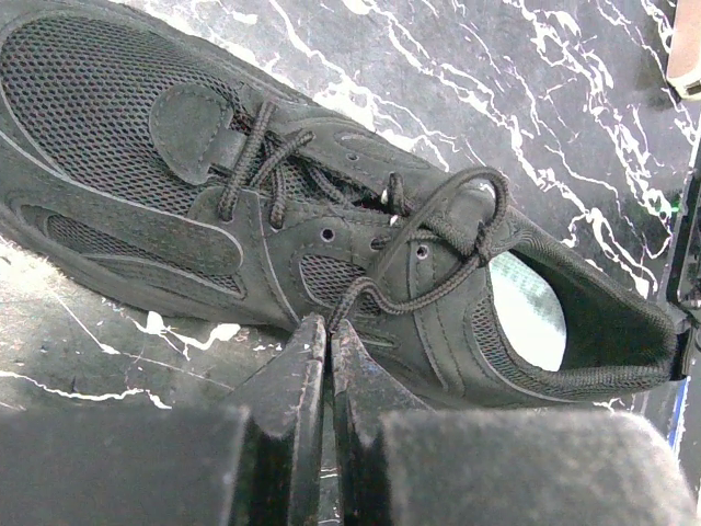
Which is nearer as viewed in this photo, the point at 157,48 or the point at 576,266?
the point at 157,48

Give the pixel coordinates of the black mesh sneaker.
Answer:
[207, 208]

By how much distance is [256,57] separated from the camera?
0.223 meters

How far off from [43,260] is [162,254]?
6.4 centimetres

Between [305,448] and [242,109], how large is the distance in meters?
0.110

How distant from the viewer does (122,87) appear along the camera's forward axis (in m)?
0.127

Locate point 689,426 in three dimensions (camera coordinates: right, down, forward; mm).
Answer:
(292, 141, 412)

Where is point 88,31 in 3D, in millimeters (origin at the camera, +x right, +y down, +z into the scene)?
(-74, -65, 130)

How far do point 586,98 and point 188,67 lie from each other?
0.326 meters

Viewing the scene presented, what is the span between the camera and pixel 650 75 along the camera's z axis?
16.36 inches

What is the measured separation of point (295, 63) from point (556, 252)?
15.1 centimetres

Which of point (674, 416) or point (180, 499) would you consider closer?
point (180, 499)

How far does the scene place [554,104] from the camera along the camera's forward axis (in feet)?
1.122

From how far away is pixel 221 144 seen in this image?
13.8 centimetres

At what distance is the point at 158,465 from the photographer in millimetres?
30

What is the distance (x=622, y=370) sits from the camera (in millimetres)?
180

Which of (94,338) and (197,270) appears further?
(94,338)

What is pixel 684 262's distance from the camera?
41.3 centimetres
